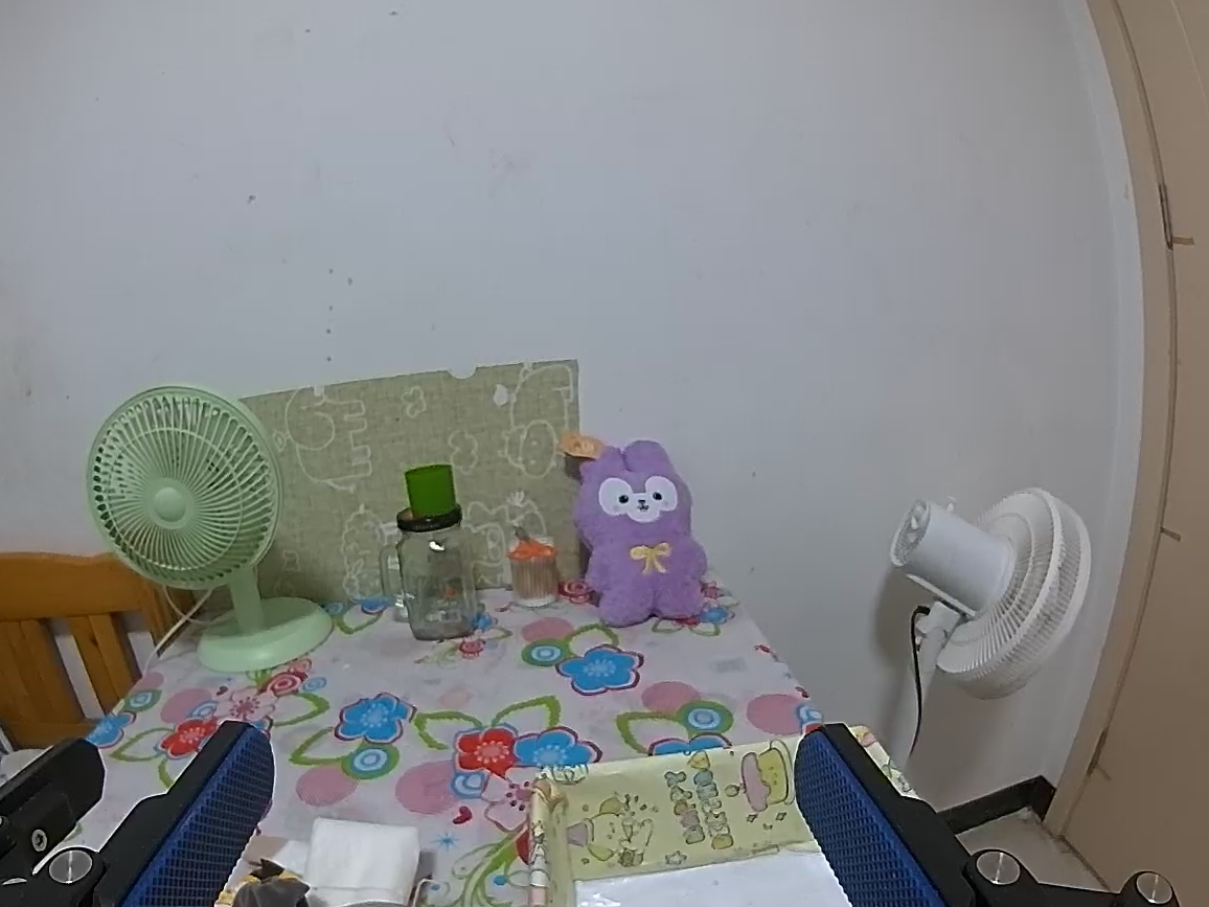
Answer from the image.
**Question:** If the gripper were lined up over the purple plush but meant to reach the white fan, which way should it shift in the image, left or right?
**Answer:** Right

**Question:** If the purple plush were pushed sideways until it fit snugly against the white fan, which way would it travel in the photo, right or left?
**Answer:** Right

